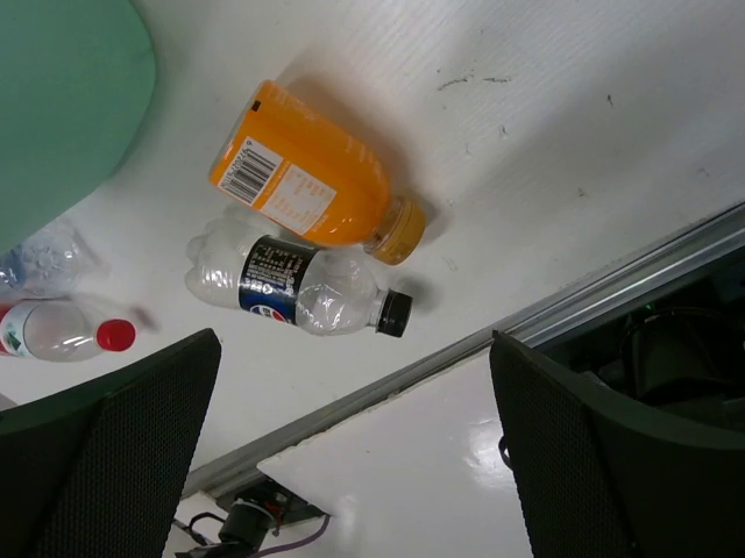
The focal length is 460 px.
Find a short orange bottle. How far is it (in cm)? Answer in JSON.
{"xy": [288, 163], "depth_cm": 21.8}
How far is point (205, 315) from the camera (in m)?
0.432
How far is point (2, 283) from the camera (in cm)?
45.9
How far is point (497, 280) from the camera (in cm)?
30.4
